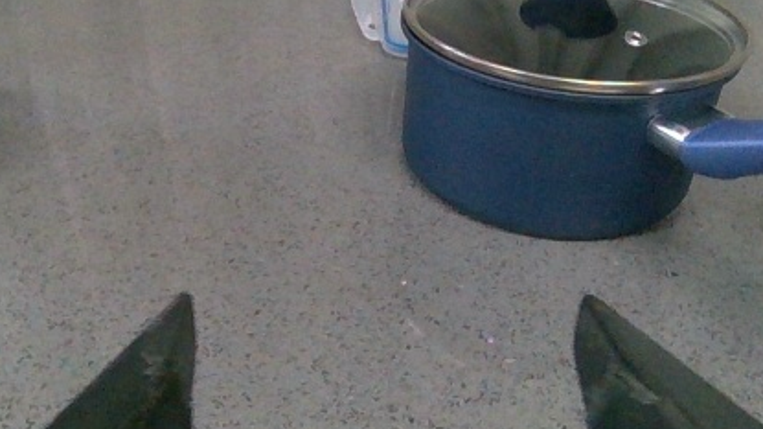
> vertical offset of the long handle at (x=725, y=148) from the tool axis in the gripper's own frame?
Down 7.6 cm.
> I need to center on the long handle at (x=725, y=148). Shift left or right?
Right.
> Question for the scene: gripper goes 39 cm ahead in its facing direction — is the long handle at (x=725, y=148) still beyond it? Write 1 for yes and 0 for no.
0
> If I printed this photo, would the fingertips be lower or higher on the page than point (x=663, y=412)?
Higher.
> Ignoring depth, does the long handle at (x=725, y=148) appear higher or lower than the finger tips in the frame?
Higher.
